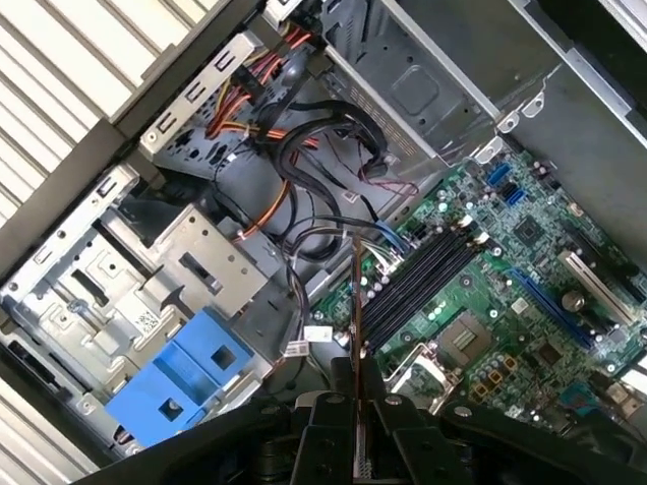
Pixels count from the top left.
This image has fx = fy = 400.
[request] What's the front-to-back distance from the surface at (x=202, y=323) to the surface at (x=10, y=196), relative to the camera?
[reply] 17 cm
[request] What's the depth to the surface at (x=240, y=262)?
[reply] 22 cm
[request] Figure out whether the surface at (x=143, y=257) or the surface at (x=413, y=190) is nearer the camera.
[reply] The surface at (x=143, y=257)
